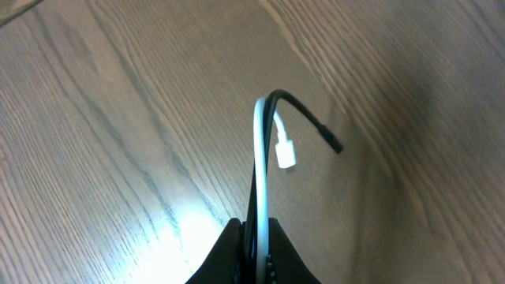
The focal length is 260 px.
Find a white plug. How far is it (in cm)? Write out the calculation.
Position in the image: (285, 151)
Edges: (284, 139), (287, 168)
Size in pixels = √((287 − 284)² + (168 − 139)²) = 29 px
Physical size ≈ 3.4 cm
Distance = focal length × physical size ÷ size in pixels = 260 × 3.4 ÷ 29 = 30.5 cm
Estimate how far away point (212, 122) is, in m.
0.313
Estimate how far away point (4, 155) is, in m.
0.327
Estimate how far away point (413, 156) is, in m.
0.292
